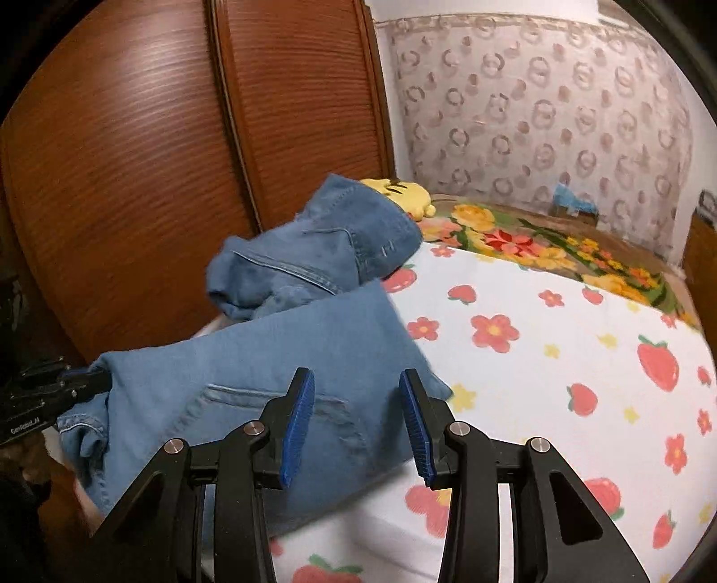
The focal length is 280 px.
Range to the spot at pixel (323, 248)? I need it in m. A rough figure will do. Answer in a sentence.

The estimated depth of the spot at pixel (323, 248) from the camera is 0.30 metres.

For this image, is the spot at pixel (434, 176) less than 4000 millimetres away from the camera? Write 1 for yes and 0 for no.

1

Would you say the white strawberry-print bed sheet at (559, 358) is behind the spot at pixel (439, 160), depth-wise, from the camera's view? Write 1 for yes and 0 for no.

0

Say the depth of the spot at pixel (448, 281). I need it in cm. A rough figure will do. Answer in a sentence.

The estimated depth of the spot at pixel (448, 281) from the camera is 35 centimetres.

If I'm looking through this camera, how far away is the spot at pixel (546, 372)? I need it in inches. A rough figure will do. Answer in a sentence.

In camera coordinates, the spot at pixel (546, 372) has a depth of 8 inches.

